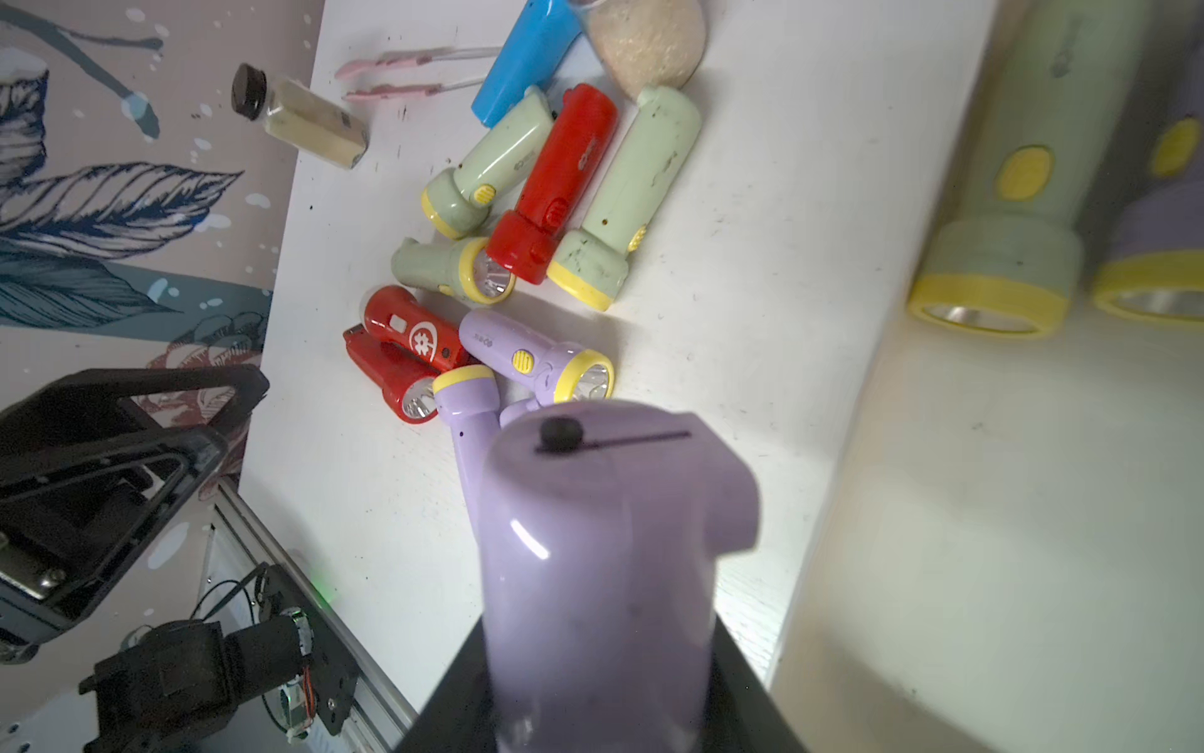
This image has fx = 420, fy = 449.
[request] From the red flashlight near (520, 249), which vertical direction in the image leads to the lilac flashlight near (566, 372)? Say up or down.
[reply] down
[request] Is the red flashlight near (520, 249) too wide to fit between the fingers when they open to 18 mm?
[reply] yes
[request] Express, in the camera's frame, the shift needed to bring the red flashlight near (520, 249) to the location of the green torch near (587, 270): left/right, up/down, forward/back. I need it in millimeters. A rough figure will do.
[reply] 45 mm right, then 21 mm down, then 33 mm back
